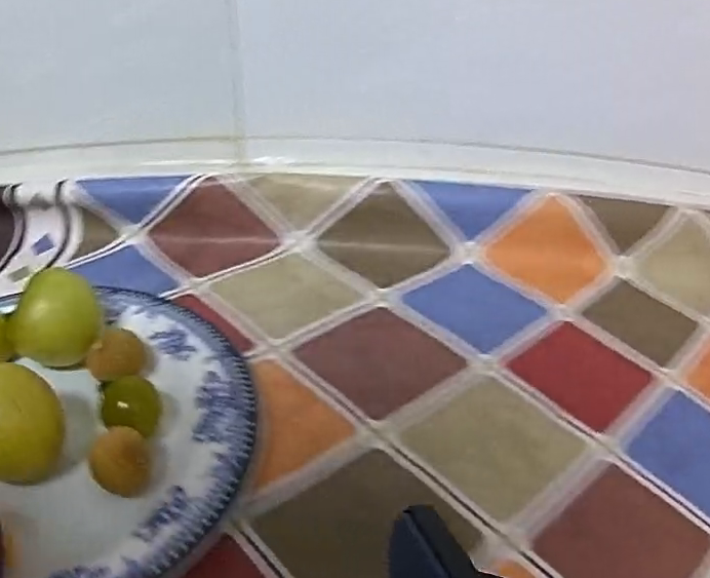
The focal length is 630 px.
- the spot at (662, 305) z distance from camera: 14.9 inches
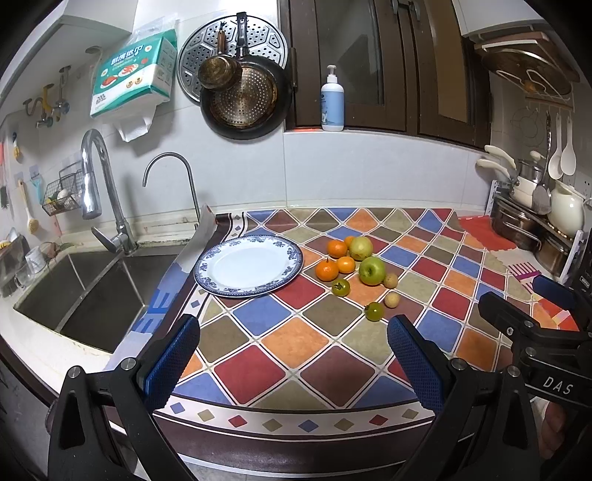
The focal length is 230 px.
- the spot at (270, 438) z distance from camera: 6.8 inches
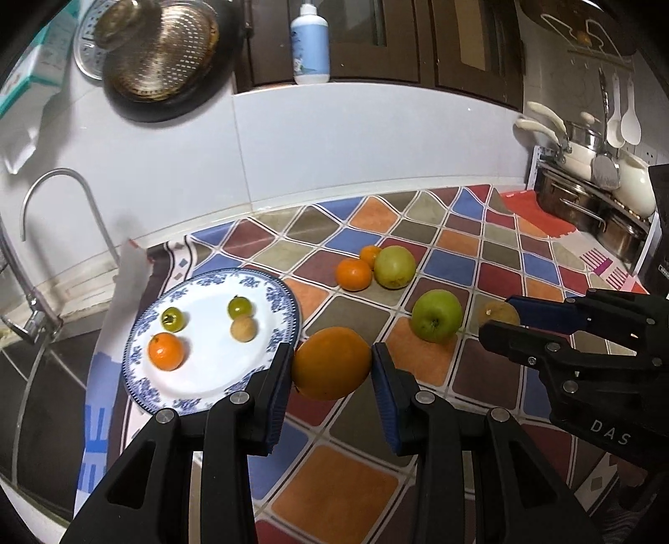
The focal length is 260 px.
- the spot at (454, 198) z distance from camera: 18.1 inches
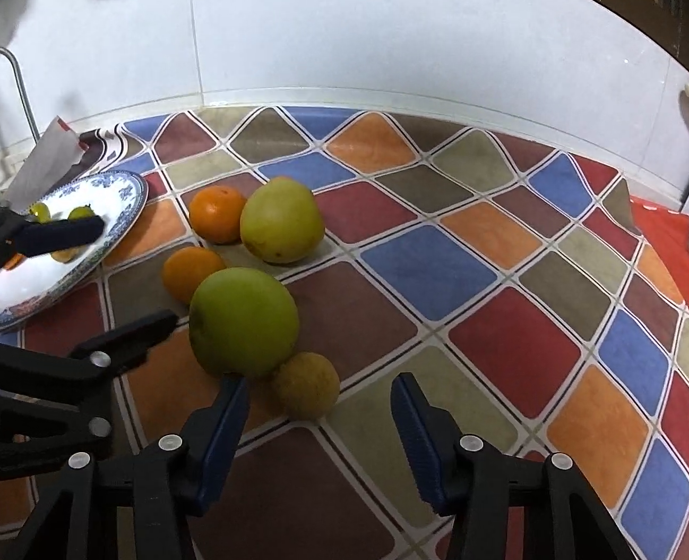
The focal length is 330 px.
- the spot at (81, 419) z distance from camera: 2.8 inches
